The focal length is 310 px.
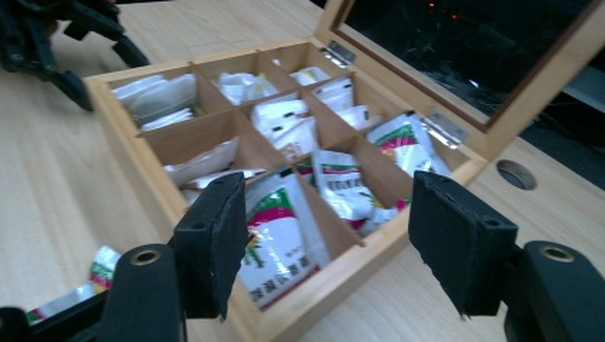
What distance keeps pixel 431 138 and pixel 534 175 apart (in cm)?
20.2

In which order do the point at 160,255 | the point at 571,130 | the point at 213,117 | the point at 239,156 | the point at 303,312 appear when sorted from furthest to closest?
the point at 571,130, the point at 239,156, the point at 213,117, the point at 303,312, the point at 160,255

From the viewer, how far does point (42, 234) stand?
8.71 inches

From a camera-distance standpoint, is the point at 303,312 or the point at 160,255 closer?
the point at 160,255

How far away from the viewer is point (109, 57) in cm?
37.9

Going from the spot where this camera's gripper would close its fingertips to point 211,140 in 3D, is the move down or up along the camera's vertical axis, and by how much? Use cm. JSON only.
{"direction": "up", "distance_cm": 3.3}

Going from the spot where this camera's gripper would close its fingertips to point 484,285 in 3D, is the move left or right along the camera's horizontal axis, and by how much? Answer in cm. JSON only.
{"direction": "right", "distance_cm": 3.3}

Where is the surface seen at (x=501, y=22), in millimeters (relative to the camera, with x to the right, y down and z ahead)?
(159, -119, 243)

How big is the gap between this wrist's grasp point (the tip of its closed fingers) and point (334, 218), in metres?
0.078

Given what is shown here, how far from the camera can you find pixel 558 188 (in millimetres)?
367

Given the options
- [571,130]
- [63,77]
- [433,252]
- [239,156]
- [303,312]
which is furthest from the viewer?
[571,130]

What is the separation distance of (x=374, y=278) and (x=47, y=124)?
32.8 centimetres

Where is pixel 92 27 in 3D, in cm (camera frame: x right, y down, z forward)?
(-21.5, -14.9, 31.6)

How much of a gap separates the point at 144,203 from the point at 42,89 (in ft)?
0.676

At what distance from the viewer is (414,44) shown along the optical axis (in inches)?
11.36

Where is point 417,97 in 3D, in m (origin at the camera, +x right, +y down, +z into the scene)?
(0.107, -0.069, 0.285)

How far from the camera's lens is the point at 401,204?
0.206 meters

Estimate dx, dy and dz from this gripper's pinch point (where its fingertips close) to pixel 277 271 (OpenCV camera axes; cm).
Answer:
(-2.3, 5.0, 7.0)

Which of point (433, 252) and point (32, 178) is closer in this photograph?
point (433, 252)

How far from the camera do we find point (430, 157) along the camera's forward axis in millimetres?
262

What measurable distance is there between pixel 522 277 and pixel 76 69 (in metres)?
0.443

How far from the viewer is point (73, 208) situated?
0.238 m

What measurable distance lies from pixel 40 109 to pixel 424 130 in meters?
0.366

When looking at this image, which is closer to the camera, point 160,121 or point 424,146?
point 160,121

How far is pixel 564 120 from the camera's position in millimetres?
1757

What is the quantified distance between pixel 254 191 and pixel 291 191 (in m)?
0.026

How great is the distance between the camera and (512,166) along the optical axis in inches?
15.27
